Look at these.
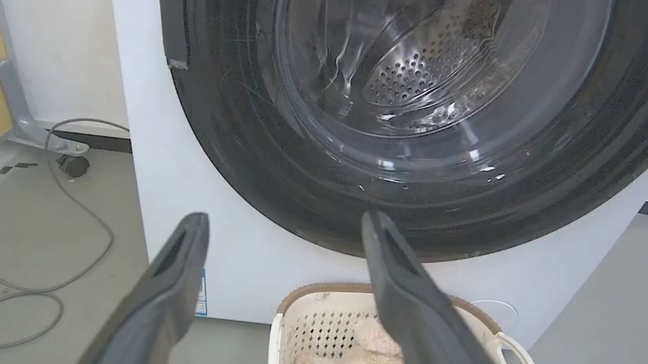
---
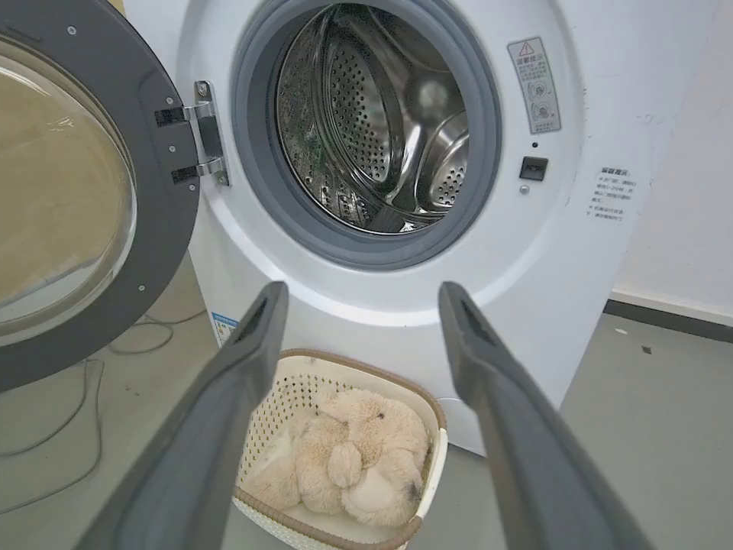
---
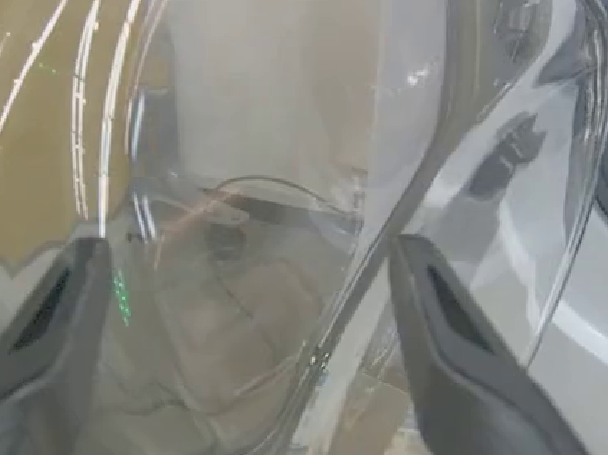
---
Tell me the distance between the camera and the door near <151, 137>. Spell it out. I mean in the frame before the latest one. forty-four centimetres
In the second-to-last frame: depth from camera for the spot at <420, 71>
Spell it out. seventy-one centimetres
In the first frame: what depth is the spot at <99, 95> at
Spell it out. ninety-seven centimetres
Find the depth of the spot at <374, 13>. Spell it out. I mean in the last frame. twenty-two centimetres
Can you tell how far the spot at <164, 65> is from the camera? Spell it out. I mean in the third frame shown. nineteen centimetres
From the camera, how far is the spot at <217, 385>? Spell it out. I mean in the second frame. seven centimetres
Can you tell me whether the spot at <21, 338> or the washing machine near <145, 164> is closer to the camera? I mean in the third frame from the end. the washing machine near <145, 164>
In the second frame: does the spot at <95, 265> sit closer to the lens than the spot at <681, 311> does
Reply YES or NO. YES
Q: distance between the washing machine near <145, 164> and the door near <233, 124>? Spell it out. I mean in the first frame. fourteen centimetres
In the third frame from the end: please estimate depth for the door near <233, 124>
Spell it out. thirty-nine centimetres
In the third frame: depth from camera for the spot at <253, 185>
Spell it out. twenty-one centimetres
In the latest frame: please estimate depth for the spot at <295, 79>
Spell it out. twenty-one centimetres
